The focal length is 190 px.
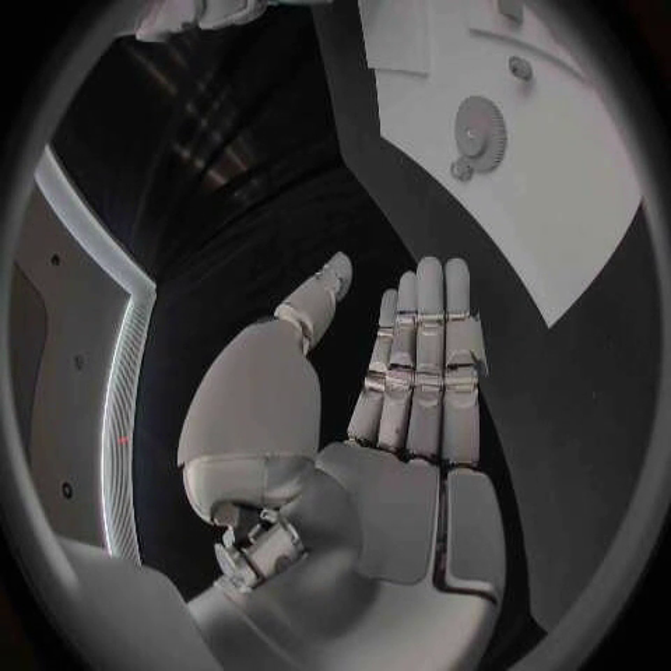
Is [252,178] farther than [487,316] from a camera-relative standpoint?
Yes

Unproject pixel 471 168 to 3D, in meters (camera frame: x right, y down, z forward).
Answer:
(0.121, -0.123, 0.123)

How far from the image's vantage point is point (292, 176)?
1.265m

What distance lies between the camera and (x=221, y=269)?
1094 millimetres

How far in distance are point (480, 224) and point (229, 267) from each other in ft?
4.207

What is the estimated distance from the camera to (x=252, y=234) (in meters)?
1.169

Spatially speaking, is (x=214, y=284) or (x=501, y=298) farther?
(x=214, y=284)

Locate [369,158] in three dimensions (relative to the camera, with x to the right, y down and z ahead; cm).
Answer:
(7.2, -32.8, 36.6)

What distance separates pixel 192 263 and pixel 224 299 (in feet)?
1.603

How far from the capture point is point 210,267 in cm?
110.9

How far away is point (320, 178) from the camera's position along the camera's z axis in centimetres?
130.2

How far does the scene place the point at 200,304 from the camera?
101.6cm

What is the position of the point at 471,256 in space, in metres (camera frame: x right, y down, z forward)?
(0.177, -0.086, 0.211)

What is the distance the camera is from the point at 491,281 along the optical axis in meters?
0.190

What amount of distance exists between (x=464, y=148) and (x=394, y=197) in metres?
0.266

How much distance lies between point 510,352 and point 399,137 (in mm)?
285

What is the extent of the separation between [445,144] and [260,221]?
4.394 ft

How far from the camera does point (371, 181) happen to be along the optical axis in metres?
0.430

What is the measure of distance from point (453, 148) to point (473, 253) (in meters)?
0.111

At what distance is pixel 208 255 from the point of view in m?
1.148
